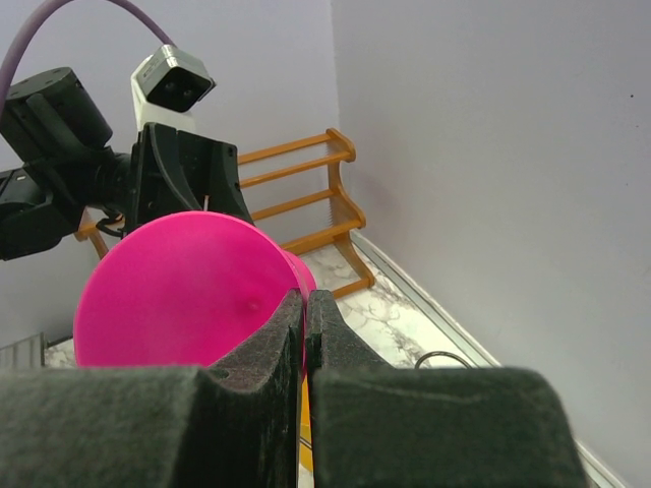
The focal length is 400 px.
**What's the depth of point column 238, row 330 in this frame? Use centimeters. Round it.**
19 cm.

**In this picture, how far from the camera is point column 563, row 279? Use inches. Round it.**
22 in.

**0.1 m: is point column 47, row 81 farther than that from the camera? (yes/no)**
Yes.

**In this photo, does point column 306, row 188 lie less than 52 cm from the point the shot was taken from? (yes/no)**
No.

